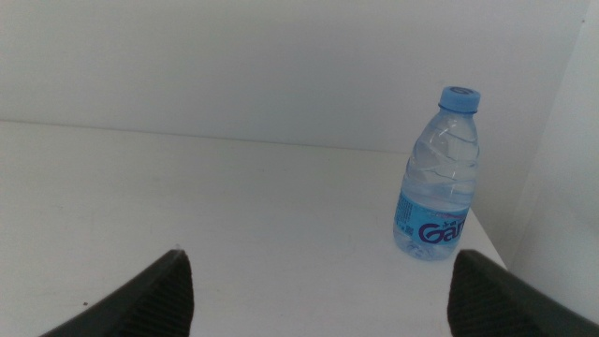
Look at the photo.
The blue cap at <460, 98>: offset from the fingertips, in the hand frame? Answer in a sentence.
Answer:
The end effector reaches the blue cap at <460, 98> with its fingertips after moving 123 mm right, 9 mm up and 240 mm forward.
Sideways distance, fingertips to the bottle at <442, 168>? Answer in a sentence.
Answer:
The off-center distance of the bottle at <442, 168> from the gripper centerline is 118 mm right.
If the hand keeps moving straight where it points, how far until the fingertips are level with the bottle at <442, 168>? Answer in a sentence.
Answer:
Measured along the approach axis, the fingertips are short of the bottle at <442, 168> by 247 mm.
